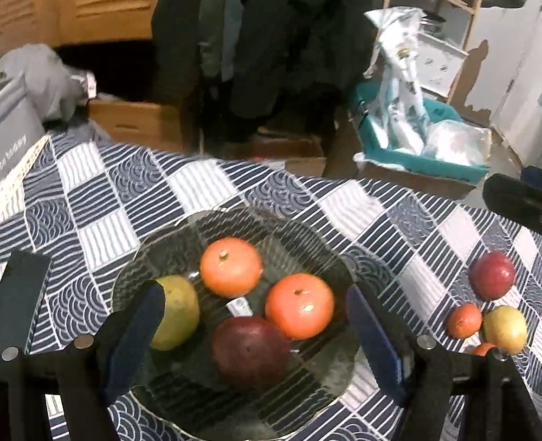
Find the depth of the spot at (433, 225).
Its depth is about 0.388 m.
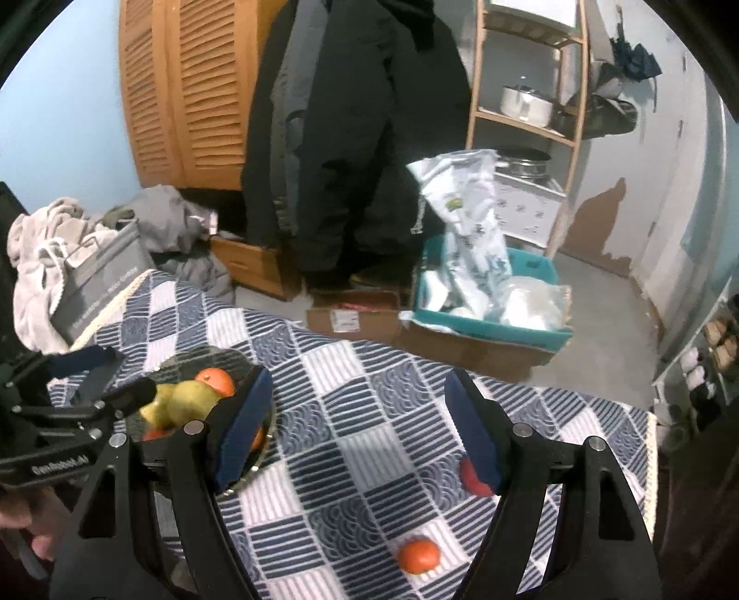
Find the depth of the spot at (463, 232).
Its depth is about 0.507 m.
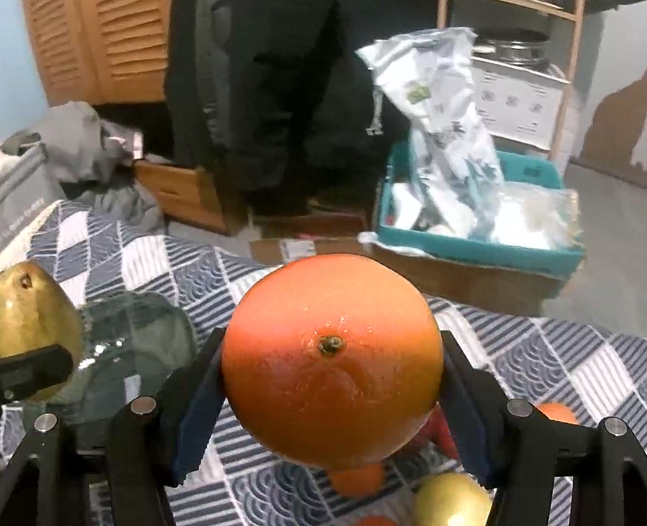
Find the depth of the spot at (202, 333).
Its depth is about 0.398 m.
